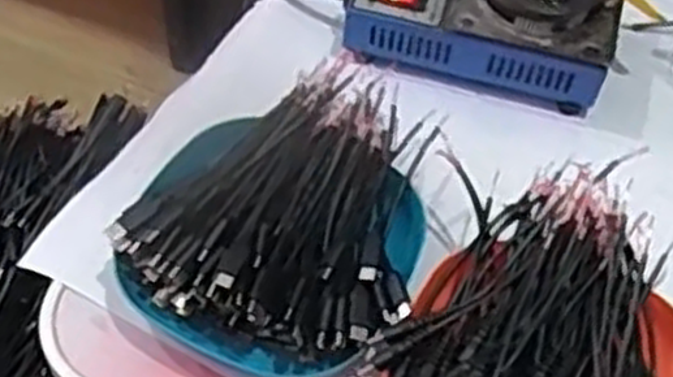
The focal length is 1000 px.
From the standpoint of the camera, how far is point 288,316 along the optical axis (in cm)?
45.0

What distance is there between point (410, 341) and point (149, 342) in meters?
0.13

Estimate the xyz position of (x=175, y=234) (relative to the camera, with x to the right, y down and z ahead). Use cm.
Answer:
(-7.6, 2.2, 47.3)

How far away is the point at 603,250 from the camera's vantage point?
0.47 m

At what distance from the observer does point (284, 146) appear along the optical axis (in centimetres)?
50.6

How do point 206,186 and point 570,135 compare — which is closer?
point 206,186

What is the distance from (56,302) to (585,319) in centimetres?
25.7

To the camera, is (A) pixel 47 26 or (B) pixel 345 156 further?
(A) pixel 47 26

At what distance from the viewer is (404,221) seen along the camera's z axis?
50.7 cm

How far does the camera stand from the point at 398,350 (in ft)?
1.47

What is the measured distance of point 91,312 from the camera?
502mm

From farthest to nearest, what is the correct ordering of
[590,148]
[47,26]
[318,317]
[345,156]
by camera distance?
[47,26], [590,148], [345,156], [318,317]

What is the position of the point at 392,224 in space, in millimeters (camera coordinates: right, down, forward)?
(28, 18, 503)

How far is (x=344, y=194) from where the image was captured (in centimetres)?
50.1

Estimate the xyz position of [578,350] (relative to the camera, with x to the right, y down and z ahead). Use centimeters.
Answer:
(10.9, 7.3, 45.0)

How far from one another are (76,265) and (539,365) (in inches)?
9.34

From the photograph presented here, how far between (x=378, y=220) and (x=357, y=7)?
145 mm

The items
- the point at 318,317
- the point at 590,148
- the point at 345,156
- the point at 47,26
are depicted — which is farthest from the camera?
the point at 47,26

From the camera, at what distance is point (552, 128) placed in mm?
583

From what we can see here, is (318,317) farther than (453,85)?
No

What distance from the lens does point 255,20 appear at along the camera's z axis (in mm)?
630

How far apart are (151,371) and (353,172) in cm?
14.1

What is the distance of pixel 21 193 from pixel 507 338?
0.39 metres
